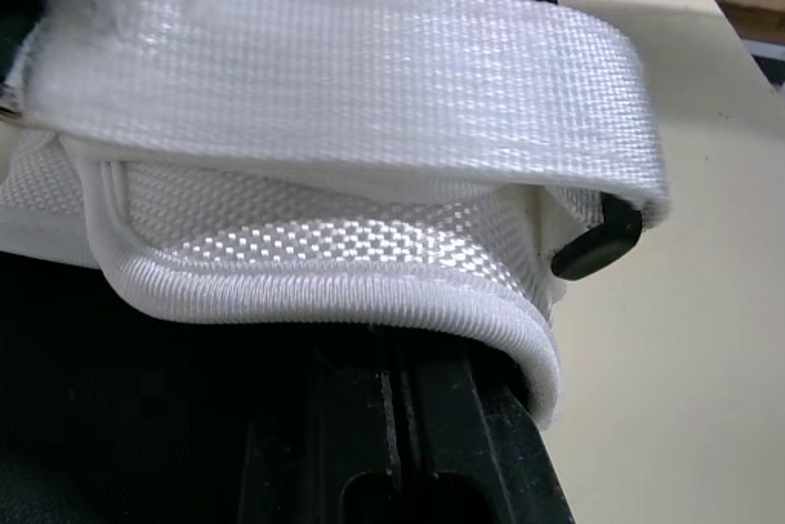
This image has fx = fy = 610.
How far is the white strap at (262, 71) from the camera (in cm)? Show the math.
Actual span ≈ 6.9 cm
Edge pixels: (38, 39), (655, 128)
Apparent span = sqrt((655 - 38)^2 + (128 - 39)^2) = 623 px
Depth = focal length * actual span / apparent span = 610 * 6.9 / 623 = 6.8 cm
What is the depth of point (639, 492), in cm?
10.1
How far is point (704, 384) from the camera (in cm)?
11.7
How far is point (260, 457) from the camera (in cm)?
6.0
